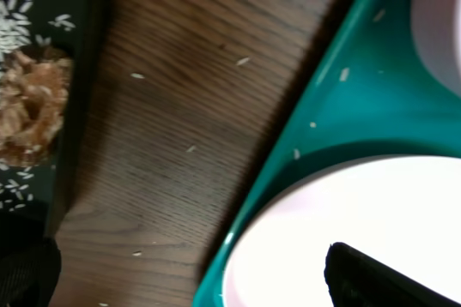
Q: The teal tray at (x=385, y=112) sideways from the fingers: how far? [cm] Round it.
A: right 10cm
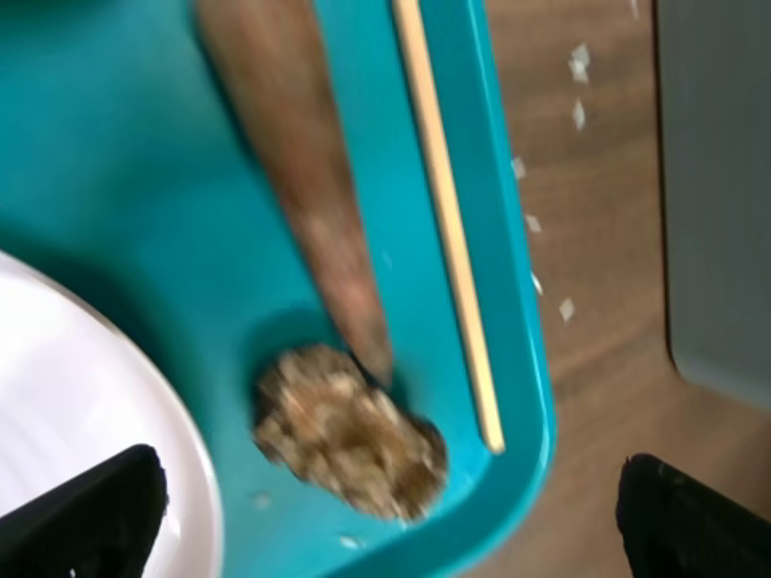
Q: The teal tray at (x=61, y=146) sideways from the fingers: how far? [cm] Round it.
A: left 8cm
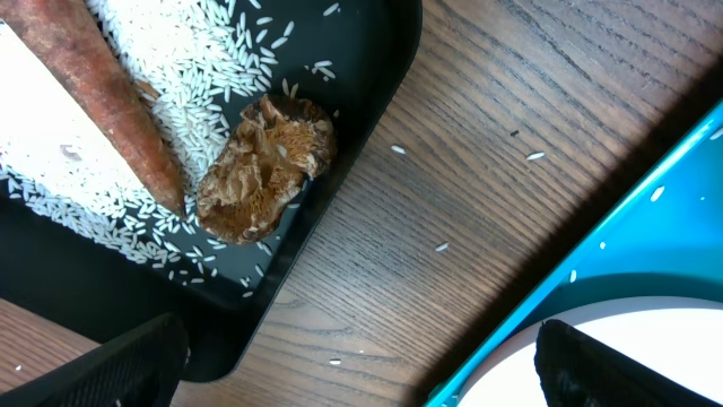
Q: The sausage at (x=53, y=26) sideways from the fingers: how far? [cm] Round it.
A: left 11cm
